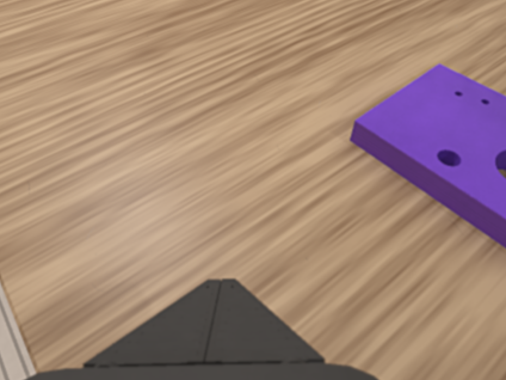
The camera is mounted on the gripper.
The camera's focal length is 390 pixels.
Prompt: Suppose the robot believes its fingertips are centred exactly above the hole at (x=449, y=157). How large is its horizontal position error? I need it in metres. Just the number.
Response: 0.150

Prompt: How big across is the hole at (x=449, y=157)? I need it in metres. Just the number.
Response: 0.013

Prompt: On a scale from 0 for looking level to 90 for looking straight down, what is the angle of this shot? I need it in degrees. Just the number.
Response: 52

